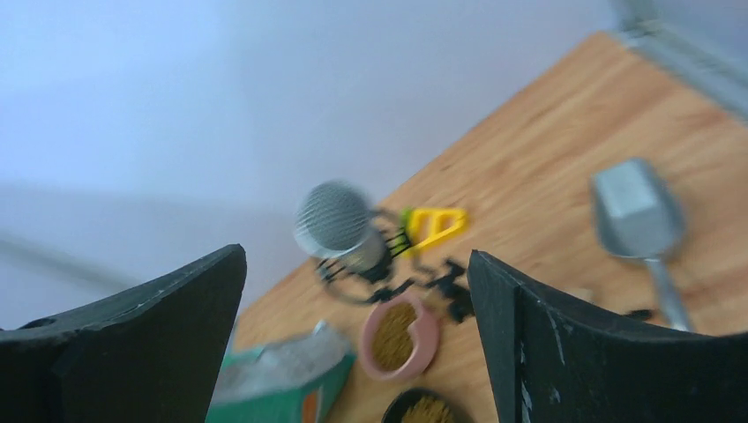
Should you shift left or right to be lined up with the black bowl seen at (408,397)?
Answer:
right
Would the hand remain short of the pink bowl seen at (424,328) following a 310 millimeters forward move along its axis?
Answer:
no
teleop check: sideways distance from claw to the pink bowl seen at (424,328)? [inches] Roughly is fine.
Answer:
right: 3 inches
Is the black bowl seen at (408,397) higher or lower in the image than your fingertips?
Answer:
lower
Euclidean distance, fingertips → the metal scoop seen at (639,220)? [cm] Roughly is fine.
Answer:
39 centimeters
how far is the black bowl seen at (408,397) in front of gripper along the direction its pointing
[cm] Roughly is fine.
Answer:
4 centimeters
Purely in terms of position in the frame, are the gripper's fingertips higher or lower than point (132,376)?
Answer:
higher
